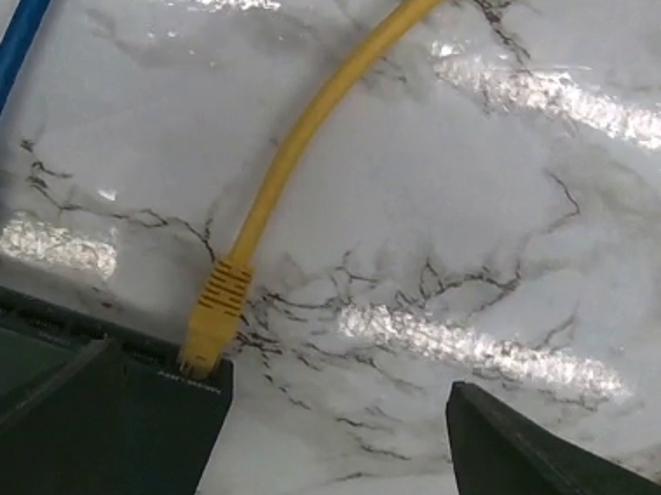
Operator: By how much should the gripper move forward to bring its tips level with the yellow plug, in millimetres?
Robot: 39 millimetres
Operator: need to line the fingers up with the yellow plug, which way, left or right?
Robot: left
